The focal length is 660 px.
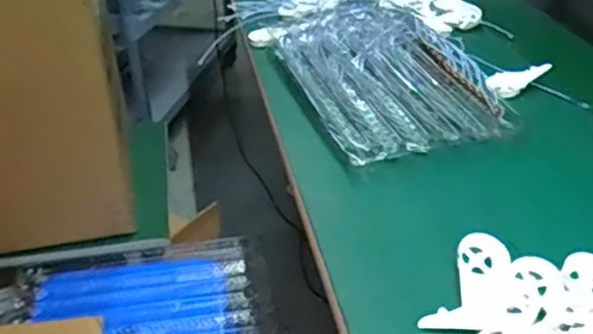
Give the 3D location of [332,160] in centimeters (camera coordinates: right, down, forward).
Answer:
(4.0, -0.8, 73.3)

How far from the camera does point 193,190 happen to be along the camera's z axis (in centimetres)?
208.7

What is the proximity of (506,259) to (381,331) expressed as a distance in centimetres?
13.7

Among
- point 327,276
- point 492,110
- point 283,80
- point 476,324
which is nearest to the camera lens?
point 476,324

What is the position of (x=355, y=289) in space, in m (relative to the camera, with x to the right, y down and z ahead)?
(0.051, 0.107, 0.579)

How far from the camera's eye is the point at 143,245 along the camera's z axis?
1.043 m

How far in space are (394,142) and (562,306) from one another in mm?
288

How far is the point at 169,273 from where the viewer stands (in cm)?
101.4

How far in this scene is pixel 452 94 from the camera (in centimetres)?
85.3

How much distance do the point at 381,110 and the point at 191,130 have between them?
144.8 cm

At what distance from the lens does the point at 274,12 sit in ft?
3.611

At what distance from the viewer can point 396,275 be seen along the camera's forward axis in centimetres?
59.1

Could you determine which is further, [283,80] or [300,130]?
[283,80]

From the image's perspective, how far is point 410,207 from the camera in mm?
679

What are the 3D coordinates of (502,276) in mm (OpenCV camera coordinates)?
(178, 94, 576)

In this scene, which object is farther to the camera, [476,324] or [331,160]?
[331,160]

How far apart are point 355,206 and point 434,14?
1.769 feet

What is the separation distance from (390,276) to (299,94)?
34.9 centimetres

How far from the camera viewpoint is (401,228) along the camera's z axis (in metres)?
0.646

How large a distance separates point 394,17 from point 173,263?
51.6cm

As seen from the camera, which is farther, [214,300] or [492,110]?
[214,300]

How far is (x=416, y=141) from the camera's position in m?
0.766

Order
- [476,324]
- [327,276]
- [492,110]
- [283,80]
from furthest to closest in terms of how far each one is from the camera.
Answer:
[283,80], [492,110], [327,276], [476,324]
